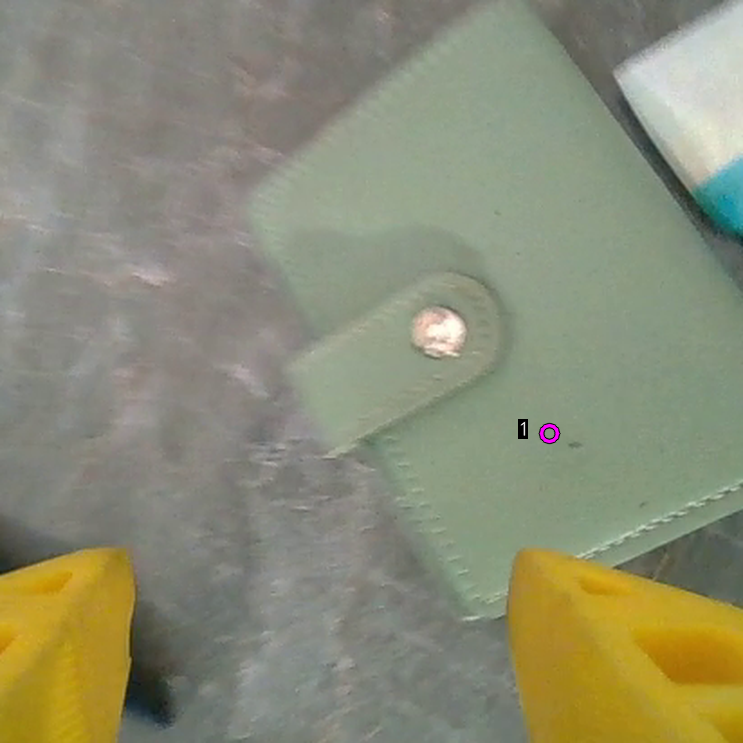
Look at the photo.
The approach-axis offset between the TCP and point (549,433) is 3.9 cm.
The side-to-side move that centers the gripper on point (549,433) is 4.2 cm right.
